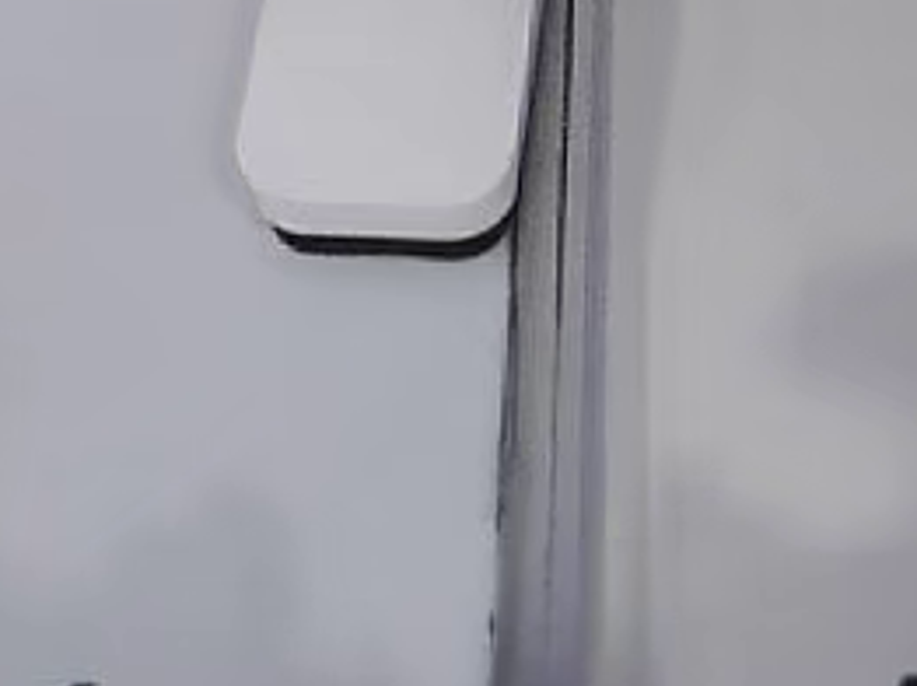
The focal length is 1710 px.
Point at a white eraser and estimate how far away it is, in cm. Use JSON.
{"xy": [379, 131], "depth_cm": 37.2}
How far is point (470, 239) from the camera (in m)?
0.382
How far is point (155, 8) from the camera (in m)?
0.443
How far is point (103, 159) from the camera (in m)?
0.415
